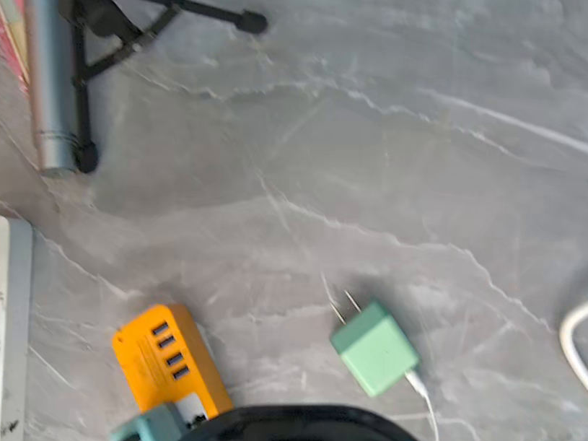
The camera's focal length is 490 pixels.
The real width of the mint green charger located at <371, 348> is roughly 0.041m.
The straight-line distance between the mint green charger located at <371, 348> and the orange power strip located at <162, 360> is 0.141m.
